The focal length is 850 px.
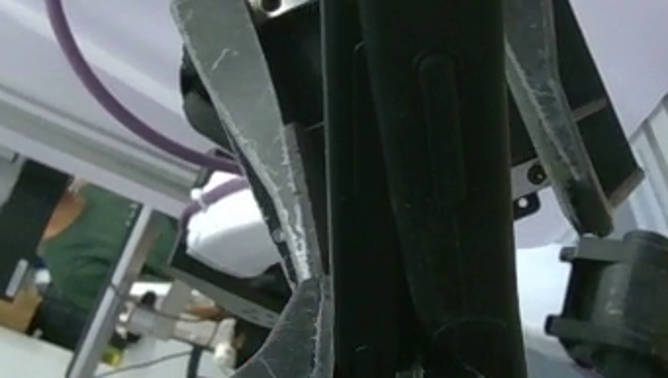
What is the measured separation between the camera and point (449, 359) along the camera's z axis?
0.100 metres

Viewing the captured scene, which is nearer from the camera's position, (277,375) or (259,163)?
(277,375)

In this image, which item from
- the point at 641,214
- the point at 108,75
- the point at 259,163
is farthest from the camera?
the point at 108,75

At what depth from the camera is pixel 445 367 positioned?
0.100m

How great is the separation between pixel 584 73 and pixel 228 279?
38.5 centimetres

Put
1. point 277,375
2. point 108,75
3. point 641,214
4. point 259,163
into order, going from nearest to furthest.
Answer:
point 277,375 → point 259,163 → point 641,214 → point 108,75

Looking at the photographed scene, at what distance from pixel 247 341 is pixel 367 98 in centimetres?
172.7

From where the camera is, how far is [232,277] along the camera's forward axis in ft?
1.908

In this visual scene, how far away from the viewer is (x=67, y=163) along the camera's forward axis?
833mm

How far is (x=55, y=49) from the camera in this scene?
92.2 cm

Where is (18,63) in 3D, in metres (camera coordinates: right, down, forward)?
(-0.343, -0.137, 0.945)

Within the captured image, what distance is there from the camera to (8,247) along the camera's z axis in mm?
1177

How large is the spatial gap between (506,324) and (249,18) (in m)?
0.160

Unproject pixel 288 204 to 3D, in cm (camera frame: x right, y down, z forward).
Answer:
(-1.0, 0.4, 19.9)

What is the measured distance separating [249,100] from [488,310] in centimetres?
14.2

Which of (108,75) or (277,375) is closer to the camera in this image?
(277,375)

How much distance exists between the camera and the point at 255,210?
505mm

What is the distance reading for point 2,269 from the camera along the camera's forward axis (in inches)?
46.24

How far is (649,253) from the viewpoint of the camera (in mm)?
496

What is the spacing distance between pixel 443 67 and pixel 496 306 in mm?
34

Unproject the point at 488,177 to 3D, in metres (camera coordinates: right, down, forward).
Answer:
(0.015, -0.001, 0.083)

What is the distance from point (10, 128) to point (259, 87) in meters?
0.627
